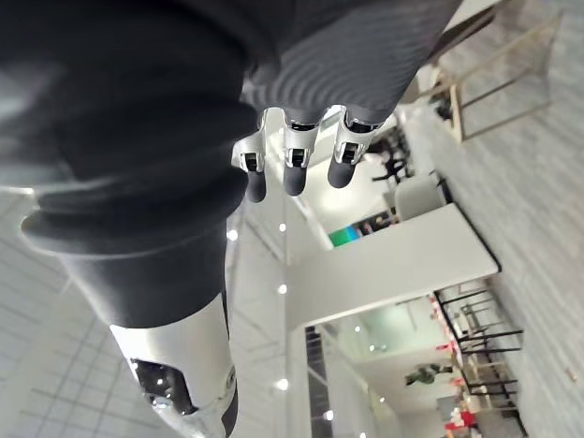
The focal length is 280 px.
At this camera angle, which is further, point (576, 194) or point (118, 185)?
point (576, 194)

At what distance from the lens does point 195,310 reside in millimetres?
70

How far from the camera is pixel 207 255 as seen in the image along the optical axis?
2.72 inches

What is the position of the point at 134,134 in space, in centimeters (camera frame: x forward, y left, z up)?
(4.2, 2.3, 1.2)

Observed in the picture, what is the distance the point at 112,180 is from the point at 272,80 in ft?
0.15

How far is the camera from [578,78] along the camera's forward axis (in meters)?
1.14

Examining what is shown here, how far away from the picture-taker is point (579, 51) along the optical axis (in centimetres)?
108.9

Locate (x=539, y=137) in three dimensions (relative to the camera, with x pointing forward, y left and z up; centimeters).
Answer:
(156.0, -131.1, 43.3)

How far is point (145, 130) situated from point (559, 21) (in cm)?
169.8

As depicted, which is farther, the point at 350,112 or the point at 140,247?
the point at 350,112

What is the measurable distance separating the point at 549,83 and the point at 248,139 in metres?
1.79

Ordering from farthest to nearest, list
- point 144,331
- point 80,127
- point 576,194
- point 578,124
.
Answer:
point 576,194 → point 578,124 → point 144,331 → point 80,127

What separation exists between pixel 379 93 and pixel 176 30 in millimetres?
68

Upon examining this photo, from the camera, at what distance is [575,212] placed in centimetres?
145.1

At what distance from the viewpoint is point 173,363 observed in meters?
0.07

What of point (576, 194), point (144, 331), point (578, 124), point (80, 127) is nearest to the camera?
point (80, 127)

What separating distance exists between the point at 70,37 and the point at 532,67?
1.94m

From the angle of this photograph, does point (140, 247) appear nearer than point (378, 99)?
Yes

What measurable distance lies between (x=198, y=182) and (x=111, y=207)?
0.01m

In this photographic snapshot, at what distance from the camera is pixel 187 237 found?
5.6 cm

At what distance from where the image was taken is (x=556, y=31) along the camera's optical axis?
117.1 cm

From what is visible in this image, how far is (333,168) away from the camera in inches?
7.41

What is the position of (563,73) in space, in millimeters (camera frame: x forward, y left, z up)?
(1223, -1133, 607)
